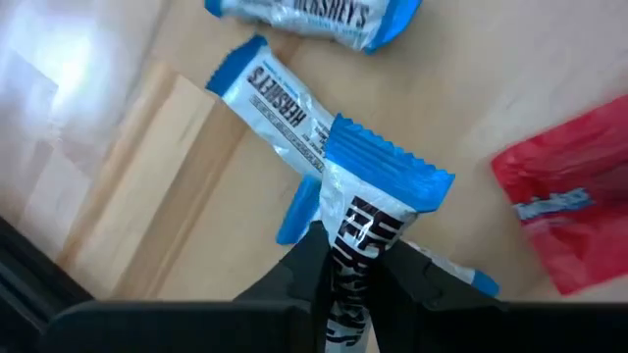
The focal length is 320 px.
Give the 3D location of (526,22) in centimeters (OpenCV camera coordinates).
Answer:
(8.1, -6.1, 12.1)

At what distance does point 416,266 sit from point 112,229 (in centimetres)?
18.1

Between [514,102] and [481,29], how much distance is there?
0.032 m

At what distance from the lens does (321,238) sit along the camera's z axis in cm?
9.0

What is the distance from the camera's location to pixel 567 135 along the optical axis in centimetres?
12.1

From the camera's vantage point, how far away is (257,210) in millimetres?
160

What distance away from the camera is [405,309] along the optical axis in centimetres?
6.5

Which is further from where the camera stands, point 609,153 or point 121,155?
point 121,155

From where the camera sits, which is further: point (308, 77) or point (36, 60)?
point (36, 60)

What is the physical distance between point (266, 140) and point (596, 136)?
129 mm

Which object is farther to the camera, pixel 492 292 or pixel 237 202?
pixel 237 202

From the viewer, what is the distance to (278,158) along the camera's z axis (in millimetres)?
153

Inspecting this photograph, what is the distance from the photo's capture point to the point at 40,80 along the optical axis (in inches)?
7.09

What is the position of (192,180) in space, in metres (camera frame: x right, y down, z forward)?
(-0.065, 0.001, 0.166)

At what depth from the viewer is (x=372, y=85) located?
13.8 centimetres

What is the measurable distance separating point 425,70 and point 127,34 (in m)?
0.149

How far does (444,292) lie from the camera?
0.200 feet
